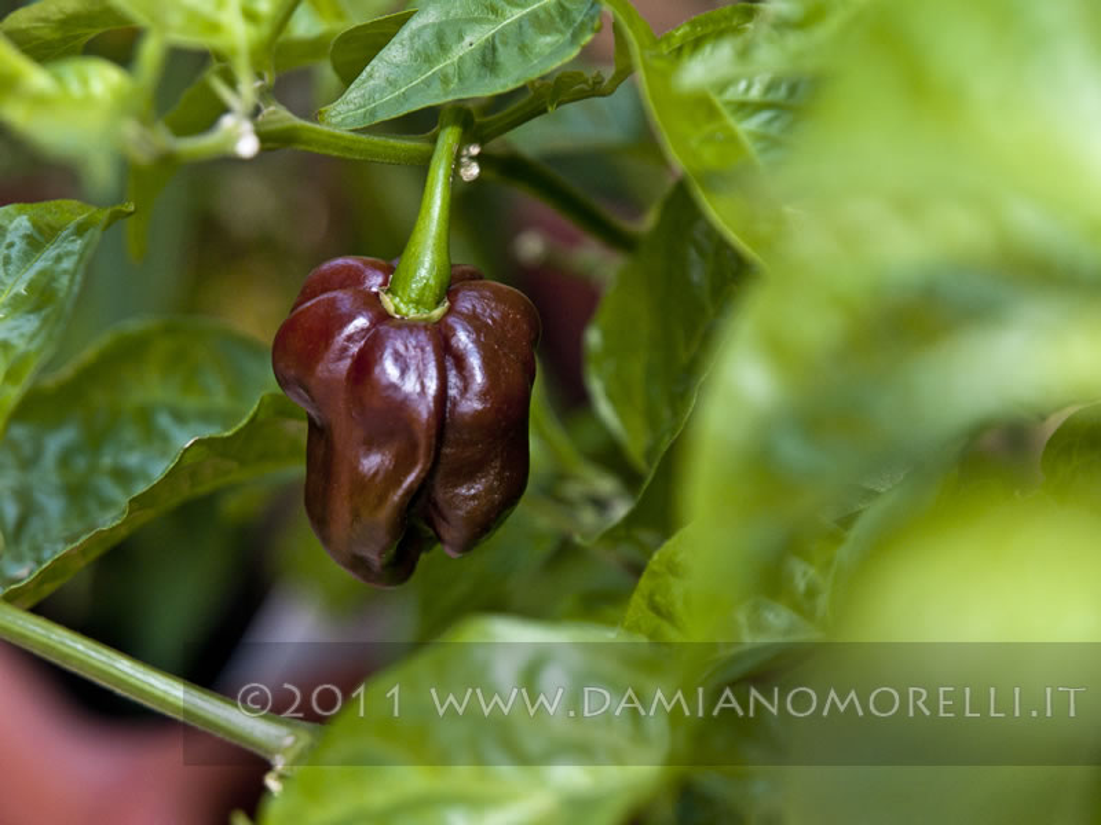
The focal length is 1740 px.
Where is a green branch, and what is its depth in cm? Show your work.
Location: (337, 140)
Opposite edges: (255, 125), (431, 157)
Span in the image = sqrt((431 - 255)^2 + (157 - 125)^2) = 179 px
Physical span: about 2.7 cm
Distance = focal length * physical span / span in the image = 1740 * 2.7 / 179 = 26.2 cm
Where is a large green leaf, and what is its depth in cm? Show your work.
Location: (659, 327)
Opposite edges: (626, 451), (687, 190)
Span in the image = sqrt((687 - 626)^2 + (451 - 190)^2) = 268 px
Physical span: about 4.8 cm
Distance = focal length * physical span / span in the image = 1740 * 4.8 / 268 = 31.2 cm
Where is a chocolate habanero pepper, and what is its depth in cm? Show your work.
Location: (409, 393)
Opposite edges: (397, 583), (446, 109)
Span in the image = sqrt((446 - 397)^2 + (583 - 109)^2) = 477 px
Physical span: about 7.0 cm
Distance = focal length * physical span / span in the image = 1740 * 7.0 / 477 = 25.5 cm
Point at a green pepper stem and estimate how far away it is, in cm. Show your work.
Location: (430, 231)
Opposite edges: (410, 316), (457, 107)
Span in the image = sqrt((457 - 410)^2 + (316 - 107)^2) = 214 px
Physical span: about 3.2 cm
Distance = focal length * physical span / span in the image = 1740 * 3.2 / 214 = 26.0 cm
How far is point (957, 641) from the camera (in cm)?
19.2
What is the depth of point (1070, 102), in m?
0.182
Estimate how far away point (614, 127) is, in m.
0.398
